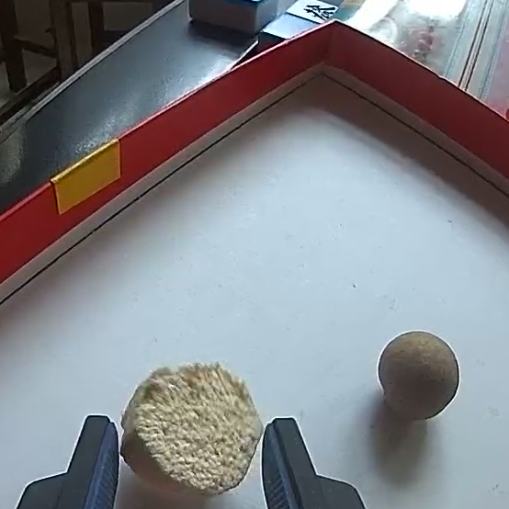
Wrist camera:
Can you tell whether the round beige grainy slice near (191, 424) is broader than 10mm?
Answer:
yes
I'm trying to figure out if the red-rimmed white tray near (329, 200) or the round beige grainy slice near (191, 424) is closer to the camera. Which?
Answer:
The round beige grainy slice is closest.
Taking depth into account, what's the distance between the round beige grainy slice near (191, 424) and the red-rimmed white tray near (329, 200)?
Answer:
That's roughly 10.7cm.
